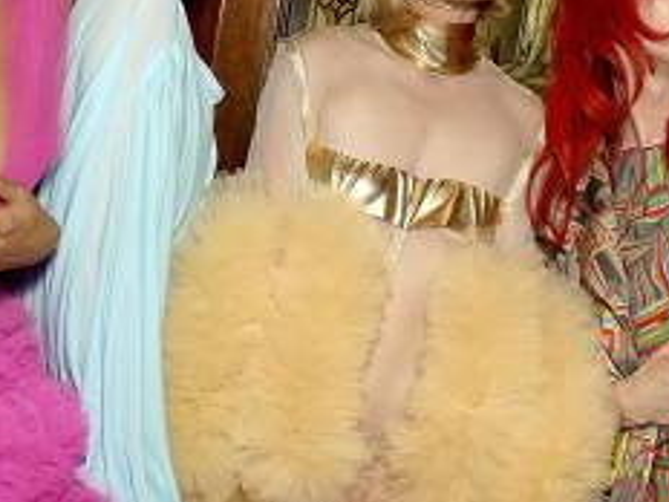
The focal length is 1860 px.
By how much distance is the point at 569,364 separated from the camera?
3.06m

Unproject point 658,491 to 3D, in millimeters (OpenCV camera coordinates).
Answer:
(558, 415, 3200)

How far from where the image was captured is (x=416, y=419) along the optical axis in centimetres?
305

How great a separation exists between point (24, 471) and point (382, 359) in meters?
0.92

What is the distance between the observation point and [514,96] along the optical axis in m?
3.33

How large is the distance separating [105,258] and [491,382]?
2.40ft

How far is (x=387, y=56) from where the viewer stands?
10.6 feet

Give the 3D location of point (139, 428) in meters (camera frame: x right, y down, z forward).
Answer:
(-0.26, 0.24, 2.57)

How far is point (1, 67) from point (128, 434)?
52cm

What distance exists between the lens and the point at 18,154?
8.29 ft

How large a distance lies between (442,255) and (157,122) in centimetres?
66

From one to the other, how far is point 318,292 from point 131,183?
438 millimetres

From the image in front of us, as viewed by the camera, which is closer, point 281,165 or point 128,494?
point 128,494

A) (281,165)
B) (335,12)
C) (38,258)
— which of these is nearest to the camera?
(38,258)

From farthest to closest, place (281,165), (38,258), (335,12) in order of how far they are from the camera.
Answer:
1. (335,12)
2. (281,165)
3. (38,258)

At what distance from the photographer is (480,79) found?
330 cm

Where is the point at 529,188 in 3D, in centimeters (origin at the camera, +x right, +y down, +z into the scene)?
(34, -11, 324)

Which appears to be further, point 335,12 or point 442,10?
point 335,12

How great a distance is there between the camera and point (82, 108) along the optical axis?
2659 millimetres

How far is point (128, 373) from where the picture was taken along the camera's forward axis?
2.58 m

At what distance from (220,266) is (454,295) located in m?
0.39

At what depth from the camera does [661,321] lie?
3.21m
